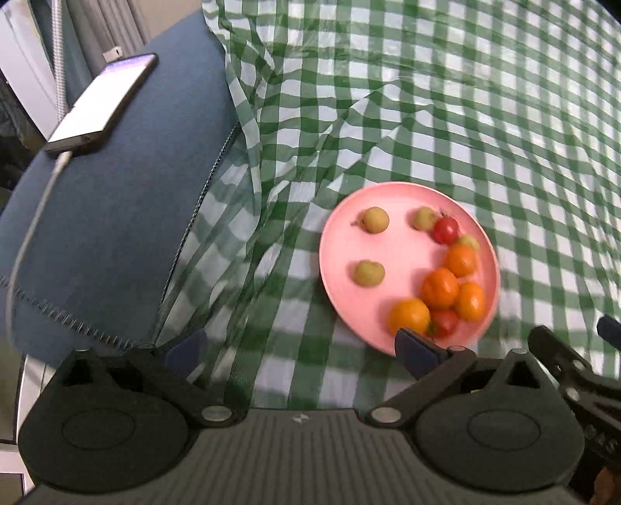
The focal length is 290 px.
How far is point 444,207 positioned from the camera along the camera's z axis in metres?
0.306

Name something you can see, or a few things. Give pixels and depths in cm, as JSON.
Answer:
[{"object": "lit phone", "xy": [102, 102], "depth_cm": 19.5}, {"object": "checked cloth", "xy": [465, 116], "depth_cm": 40.3}, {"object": "pink plate", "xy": [407, 253], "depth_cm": 29.8}, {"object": "dark blue cushion", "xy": [108, 217], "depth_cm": 18.2}]

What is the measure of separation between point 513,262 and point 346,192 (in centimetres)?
23.1

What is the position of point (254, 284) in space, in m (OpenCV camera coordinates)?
(-0.047, 0.024, 0.280)

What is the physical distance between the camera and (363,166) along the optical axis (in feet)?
1.174

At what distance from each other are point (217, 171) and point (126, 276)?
0.187 meters

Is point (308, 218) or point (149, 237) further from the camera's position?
point (308, 218)

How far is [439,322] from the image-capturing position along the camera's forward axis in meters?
0.244

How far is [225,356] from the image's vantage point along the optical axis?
24.9 centimetres

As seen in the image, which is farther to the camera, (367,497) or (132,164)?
(132,164)

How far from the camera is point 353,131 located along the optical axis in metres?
0.384

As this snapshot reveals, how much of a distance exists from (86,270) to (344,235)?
24.3 centimetres

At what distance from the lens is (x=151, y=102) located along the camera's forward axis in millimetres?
223

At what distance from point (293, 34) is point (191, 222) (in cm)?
38.0

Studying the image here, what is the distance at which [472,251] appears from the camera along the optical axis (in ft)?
0.874

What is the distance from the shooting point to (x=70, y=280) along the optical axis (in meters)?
0.153

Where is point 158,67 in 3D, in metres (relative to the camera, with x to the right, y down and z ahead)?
(-0.163, -0.215, 0.241)

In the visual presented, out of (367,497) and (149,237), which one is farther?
(149,237)
